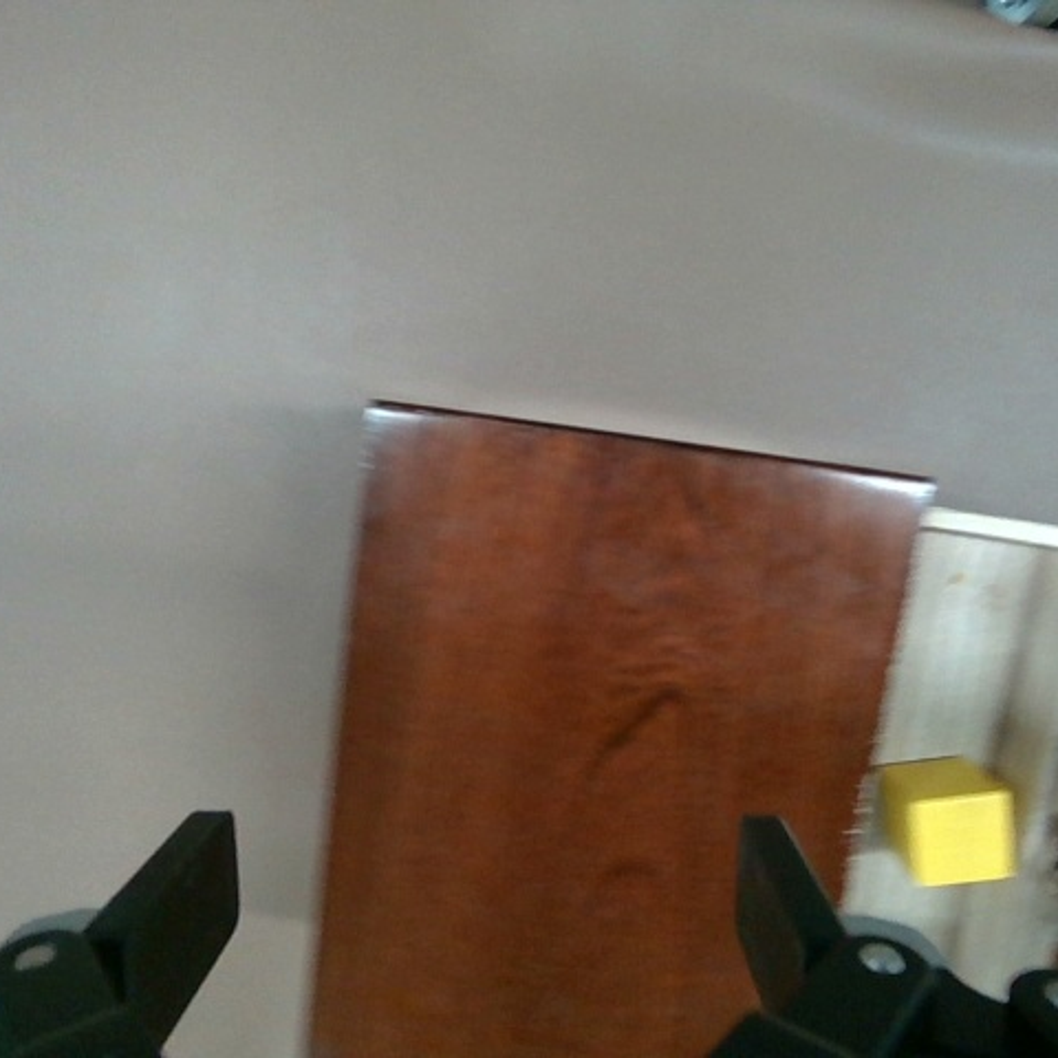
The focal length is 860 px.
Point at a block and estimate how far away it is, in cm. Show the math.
Position in the image: (946, 821)
Edge pixels: (946, 757), (946, 884)
Size in the image = 884 - 757 = 127 px
Real size ≈ 7.1 cm
Distance = focal length · real size / size in the image = 860 · 7.1 / 127 = 48.1 cm
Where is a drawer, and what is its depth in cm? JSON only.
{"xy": [1030, 640], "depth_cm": 47.7}
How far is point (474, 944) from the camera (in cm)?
42.3
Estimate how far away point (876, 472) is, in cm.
38.3
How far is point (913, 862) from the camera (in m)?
0.46
